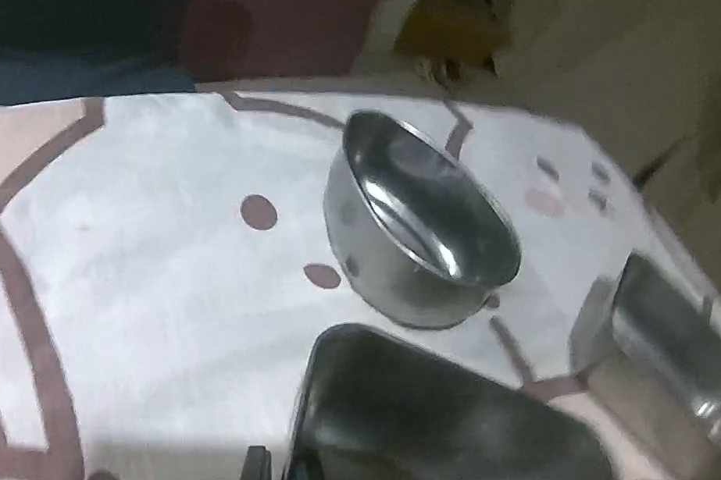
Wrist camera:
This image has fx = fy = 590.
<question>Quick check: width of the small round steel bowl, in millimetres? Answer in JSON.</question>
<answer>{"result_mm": 93}</answer>
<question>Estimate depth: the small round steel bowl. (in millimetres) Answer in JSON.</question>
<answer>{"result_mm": 298}</answer>
